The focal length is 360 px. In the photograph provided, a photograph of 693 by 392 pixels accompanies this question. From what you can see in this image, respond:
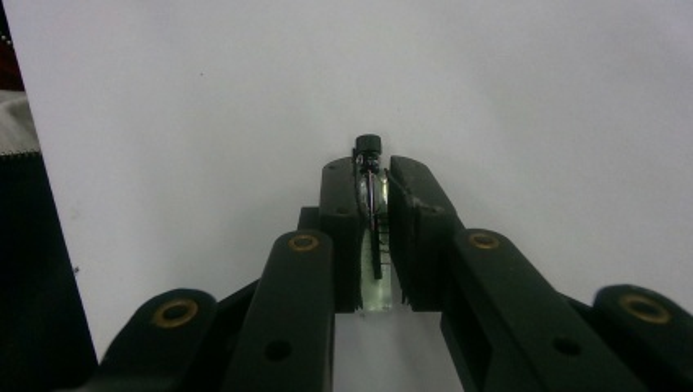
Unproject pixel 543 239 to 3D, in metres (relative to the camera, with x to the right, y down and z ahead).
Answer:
(0.057, 0.013, 0.101)

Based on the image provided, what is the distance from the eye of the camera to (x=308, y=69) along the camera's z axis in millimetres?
124

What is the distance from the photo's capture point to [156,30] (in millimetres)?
138

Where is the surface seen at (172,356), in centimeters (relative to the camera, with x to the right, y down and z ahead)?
(-2.5, 2.3, 5.0)

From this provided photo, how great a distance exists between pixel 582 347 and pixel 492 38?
10.1 cm

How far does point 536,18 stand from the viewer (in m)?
0.115

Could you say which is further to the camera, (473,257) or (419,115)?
(419,115)

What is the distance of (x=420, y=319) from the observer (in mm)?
102

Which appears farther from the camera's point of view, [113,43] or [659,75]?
[113,43]

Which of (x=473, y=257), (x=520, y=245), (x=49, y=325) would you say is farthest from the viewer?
(x=49, y=325)

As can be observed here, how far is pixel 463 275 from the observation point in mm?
68

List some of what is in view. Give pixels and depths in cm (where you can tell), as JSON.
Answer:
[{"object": "black cap", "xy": [368, 144], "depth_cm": 10.6}, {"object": "small clear vial", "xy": [373, 245]}]

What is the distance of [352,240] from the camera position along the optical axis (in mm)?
79

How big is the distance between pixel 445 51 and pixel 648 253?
0.275 ft

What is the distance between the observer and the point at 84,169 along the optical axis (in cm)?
13.1

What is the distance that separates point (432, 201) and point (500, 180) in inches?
1.54

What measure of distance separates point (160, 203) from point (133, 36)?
7.0 cm

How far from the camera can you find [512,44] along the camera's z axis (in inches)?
4.51
